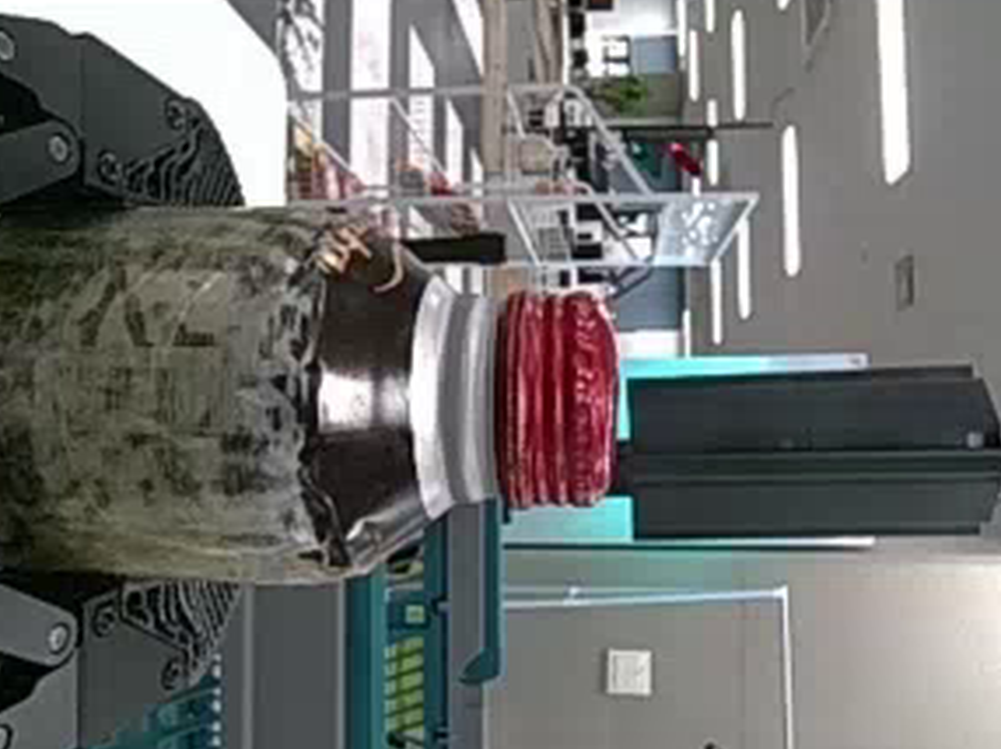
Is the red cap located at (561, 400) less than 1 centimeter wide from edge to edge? nope
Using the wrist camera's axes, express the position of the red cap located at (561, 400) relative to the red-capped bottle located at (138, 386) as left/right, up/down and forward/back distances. right 6.6 centimeters; down 0.2 centimeters; forward 1.8 centimeters
